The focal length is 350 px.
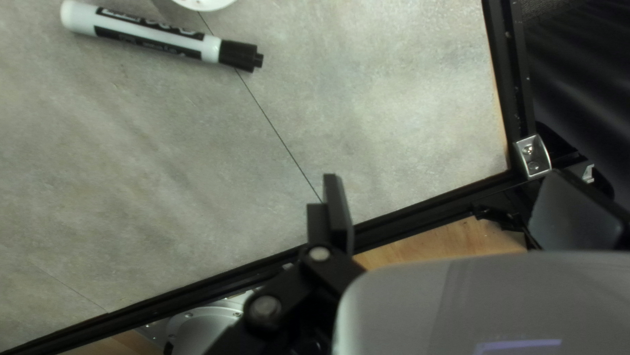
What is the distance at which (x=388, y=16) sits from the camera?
0.224 metres

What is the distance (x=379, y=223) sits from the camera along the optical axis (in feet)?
1.050

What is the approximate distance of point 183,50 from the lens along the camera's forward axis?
21.2 cm

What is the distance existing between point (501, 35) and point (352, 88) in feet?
0.337

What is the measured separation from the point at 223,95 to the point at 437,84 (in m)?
0.151

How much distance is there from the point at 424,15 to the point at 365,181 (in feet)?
0.433

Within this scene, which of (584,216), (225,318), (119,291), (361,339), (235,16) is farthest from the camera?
(225,318)

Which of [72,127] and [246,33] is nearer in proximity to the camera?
[246,33]

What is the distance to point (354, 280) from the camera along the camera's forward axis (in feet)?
0.272

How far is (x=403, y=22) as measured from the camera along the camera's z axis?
0.226m

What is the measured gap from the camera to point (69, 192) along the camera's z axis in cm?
28.8

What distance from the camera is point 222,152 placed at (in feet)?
0.902

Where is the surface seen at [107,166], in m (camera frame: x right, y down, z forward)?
(-0.160, -0.011, 0.275)

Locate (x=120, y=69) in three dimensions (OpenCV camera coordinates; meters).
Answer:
(-0.126, -0.072, 0.231)

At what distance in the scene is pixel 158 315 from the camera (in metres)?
0.379

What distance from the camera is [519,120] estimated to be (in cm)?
27.7

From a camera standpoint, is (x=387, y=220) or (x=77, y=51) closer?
(x=77, y=51)

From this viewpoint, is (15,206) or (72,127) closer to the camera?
(72,127)

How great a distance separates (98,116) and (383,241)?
0.247 m

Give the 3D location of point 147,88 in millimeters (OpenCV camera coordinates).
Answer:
(-112, -62, 241)

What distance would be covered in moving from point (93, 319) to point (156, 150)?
25.3 cm

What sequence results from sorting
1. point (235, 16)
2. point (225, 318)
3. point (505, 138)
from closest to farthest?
point (235, 16) → point (505, 138) → point (225, 318)
